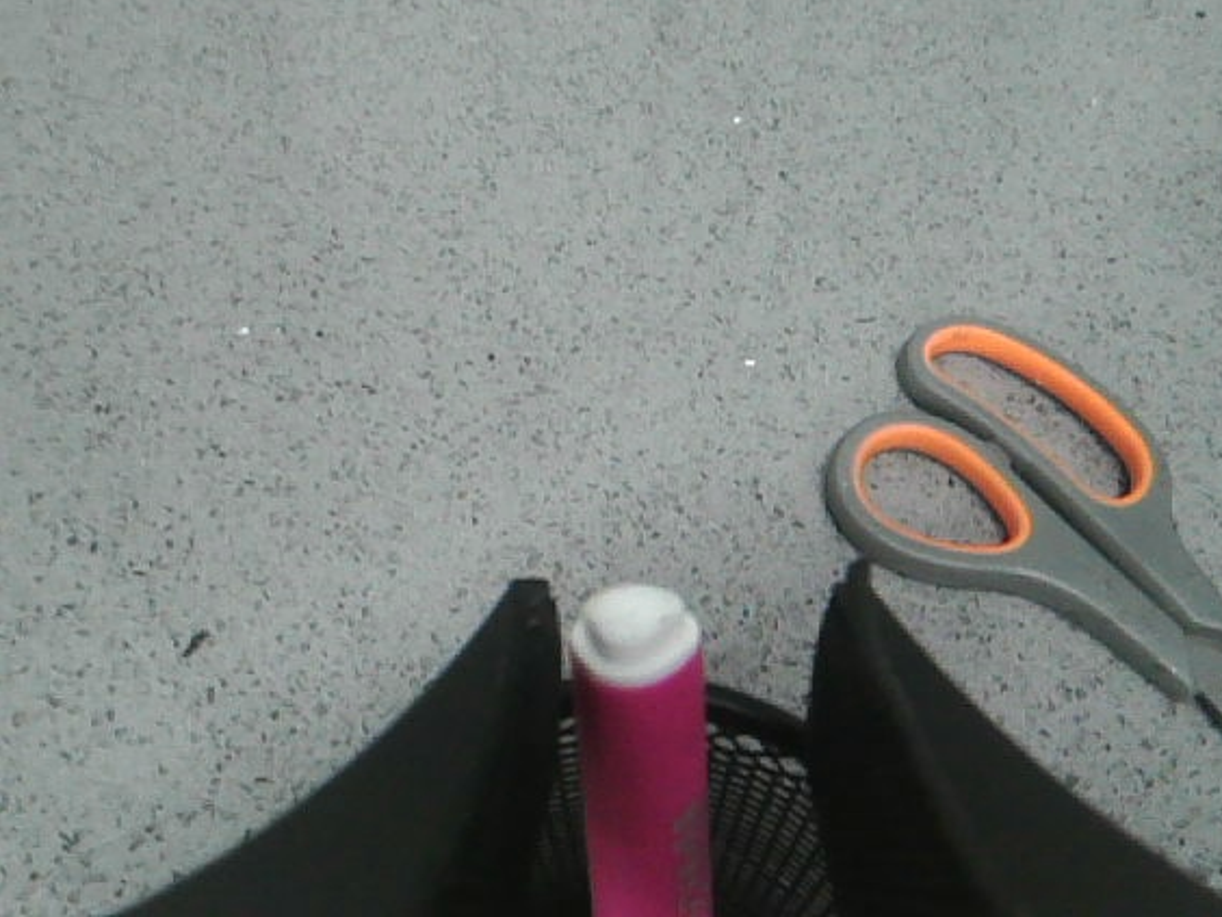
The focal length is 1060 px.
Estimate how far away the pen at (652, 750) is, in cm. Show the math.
Actual span ~ 1.5 cm
Endpoints: (578, 755), (706, 747)
Span in pixels = sqrt((706 - 578)**2 + (755 - 747)**2) = 128 px
Depth = focal length * actual span / span in pixels = 1060 * 1.5 / 128 = 12.4 cm
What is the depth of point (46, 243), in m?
0.30
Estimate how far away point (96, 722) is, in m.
0.23
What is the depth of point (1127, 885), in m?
0.07
